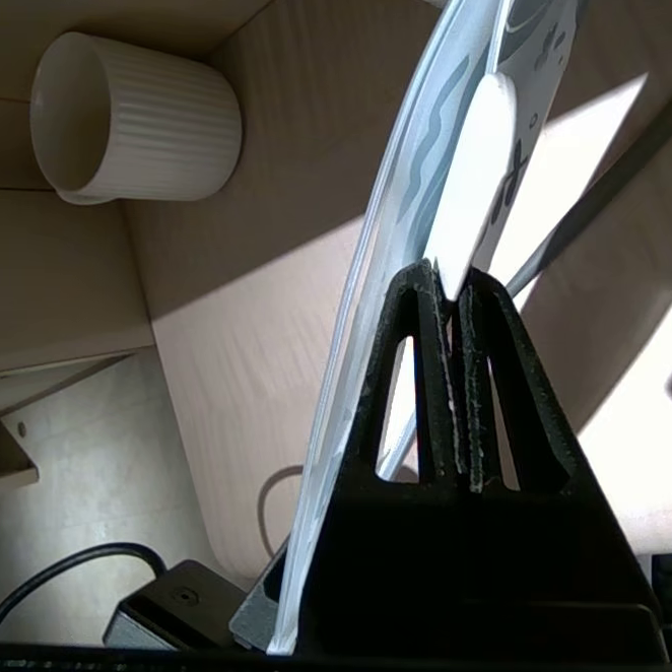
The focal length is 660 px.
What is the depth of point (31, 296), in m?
0.474
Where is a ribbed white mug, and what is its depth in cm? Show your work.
Pixel: (136, 133)
Opposite edges: (29, 118), (241, 118)
Size in the image = 241 − 29 = 212 px
Actual size ≈ 13.8 cm
Depth = focal length × actual size ÷ size in the image = 660 × 13.8 ÷ 212 = 43.0 cm
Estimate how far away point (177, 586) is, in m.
0.268
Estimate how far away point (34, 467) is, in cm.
212.1
